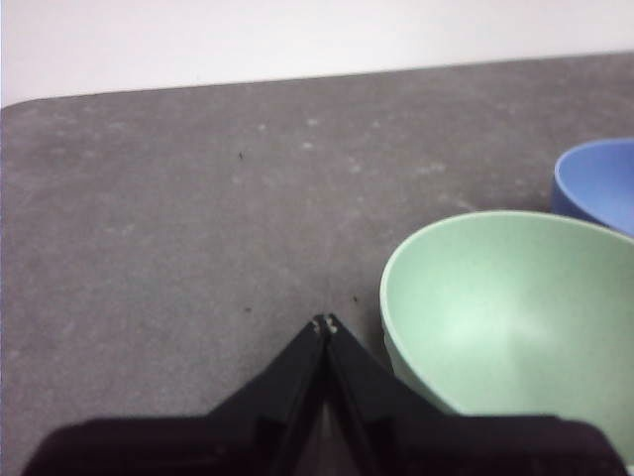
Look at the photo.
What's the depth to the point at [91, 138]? about 22.4 inches
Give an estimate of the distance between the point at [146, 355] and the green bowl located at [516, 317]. about 8.9 inches
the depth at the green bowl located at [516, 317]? about 10.5 inches
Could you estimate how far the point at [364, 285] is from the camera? about 12.9 inches
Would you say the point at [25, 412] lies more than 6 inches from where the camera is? yes
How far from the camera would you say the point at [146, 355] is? about 11.1 inches
